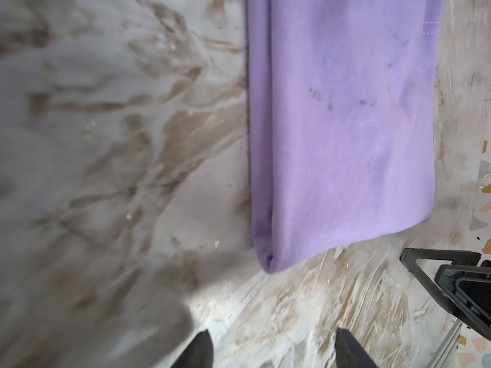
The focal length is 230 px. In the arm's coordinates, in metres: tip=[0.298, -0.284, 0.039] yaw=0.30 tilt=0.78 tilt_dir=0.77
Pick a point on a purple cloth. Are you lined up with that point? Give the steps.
Purple cloth: pixel (344, 57)
Spot straight below the gripper: (236, 316)
Offset right in the picture ~ 0.047 m
Offset up in the picture ~ 0.117 m
Picture right, in the arm's axes = (cos(yaw), sin(yaw)) = (cos(0.30), sin(0.30)) = (0.955, 0.296)
Picture up, in the arm's axes = (-sin(yaw), cos(yaw)) = (-0.296, 0.955)
Move = offset right * picture right + offset up * picture up = 0.047 * (0.955, 0.296) + 0.117 * (-0.296, 0.955) = (0.010, 0.126) m
Goal = tip + move = (0.298, -0.284) + (0.010, 0.126) = (0.308, -0.158) m
Distance to move = sqrt(0.010**2 + 0.126**2) = 0.126 m
Lined up (within 0.02 m)? 0.126 >= 0.02, so no
